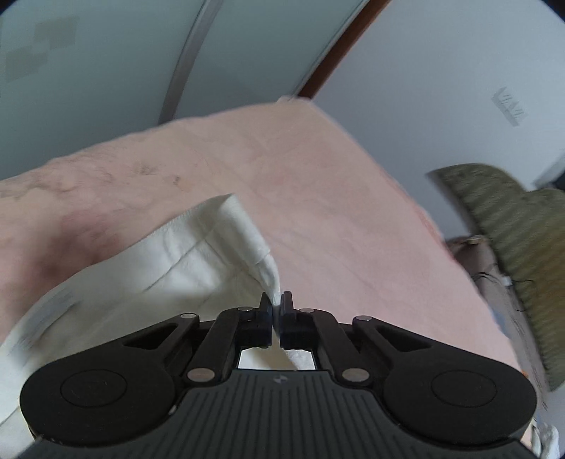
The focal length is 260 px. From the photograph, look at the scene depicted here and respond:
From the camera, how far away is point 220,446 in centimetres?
3.6

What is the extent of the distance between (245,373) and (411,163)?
54.08 inches

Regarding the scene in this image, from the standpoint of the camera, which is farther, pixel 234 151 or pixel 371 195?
pixel 371 195

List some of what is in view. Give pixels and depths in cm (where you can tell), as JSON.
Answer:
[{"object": "pink bed cover", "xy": [317, 197], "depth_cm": 32.3}, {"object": "olive striped cushion", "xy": [511, 247]}]

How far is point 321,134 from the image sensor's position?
43.1 centimetres

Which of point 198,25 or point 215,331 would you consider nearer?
point 215,331

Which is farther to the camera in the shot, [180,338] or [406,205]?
[406,205]

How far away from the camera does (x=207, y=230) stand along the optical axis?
0.602ft

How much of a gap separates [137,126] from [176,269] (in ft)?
2.244

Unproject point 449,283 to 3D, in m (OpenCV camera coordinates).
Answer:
(0.314, 0.097, 0.409)

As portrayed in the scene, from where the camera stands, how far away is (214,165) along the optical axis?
0.851ft

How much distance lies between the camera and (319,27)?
905mm

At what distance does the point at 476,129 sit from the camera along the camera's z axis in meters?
0.931

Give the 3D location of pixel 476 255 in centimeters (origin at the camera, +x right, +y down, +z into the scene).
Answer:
(88.2, 10.5, 93.4)

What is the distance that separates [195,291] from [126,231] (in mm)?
72

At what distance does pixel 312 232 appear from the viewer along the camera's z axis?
283mm

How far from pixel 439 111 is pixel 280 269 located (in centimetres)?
126.3

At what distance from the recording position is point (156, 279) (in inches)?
6.17
